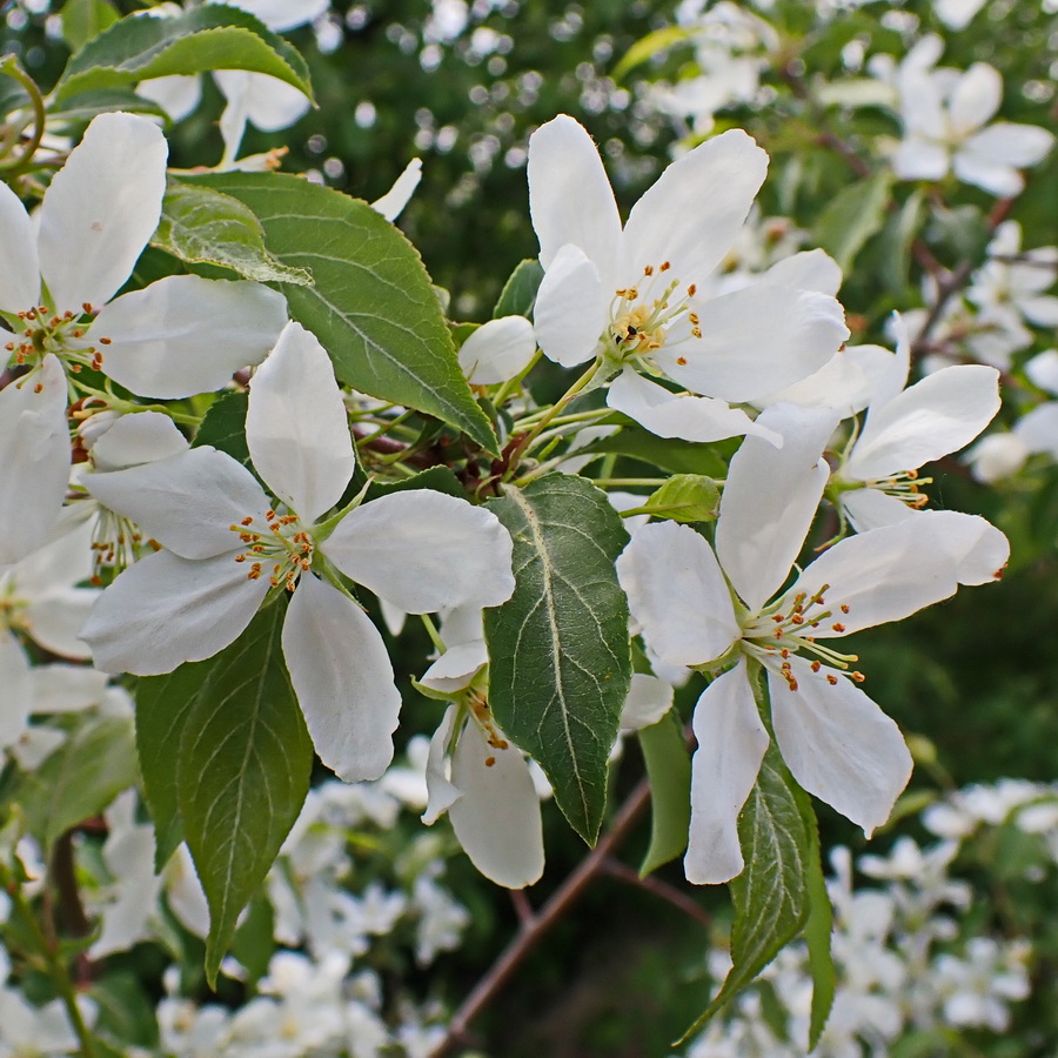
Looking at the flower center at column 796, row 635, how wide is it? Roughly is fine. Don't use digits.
one centimetre
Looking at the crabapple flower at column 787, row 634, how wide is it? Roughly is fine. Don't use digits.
four centimetres
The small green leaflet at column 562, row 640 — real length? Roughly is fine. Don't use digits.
four centimetres
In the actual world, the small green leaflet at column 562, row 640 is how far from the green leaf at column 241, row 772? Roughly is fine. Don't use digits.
four centimetres
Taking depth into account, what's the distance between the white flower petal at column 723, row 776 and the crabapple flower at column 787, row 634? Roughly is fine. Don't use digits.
two centimetres
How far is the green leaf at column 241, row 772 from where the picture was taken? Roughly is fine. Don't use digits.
nineteen centimetres
